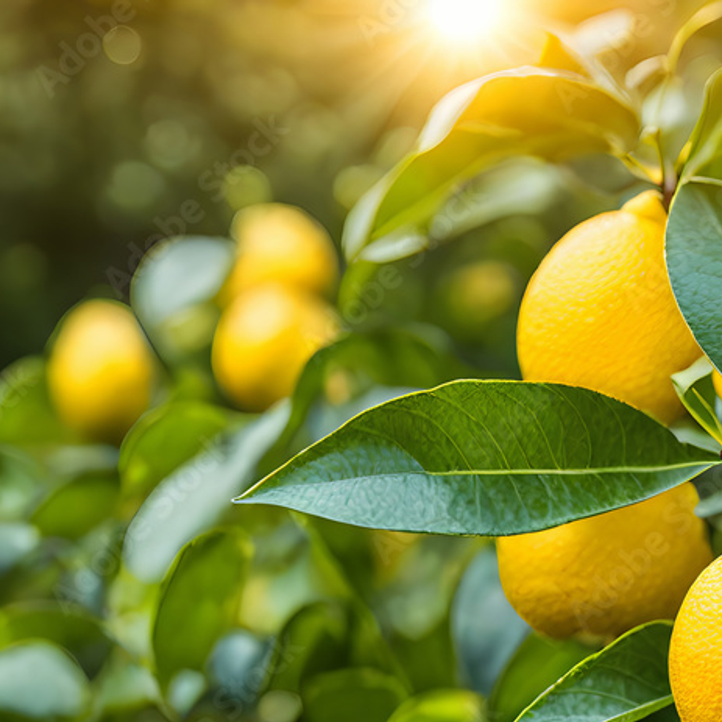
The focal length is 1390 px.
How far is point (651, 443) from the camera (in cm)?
42.0
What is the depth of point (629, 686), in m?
0.429
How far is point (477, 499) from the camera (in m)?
0.403
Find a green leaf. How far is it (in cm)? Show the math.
Position in the image: (482, 460)
Endpoints: (244, 498), (711, 456)
Size in the image = sqrt((711 - 244)^2 + (498 - 456)^2) = 469 px
True size ≈ 13.8 cm
Distance = focal length * true size / size in the image = 1390 * 13.8 / 469 = 40.9 cm
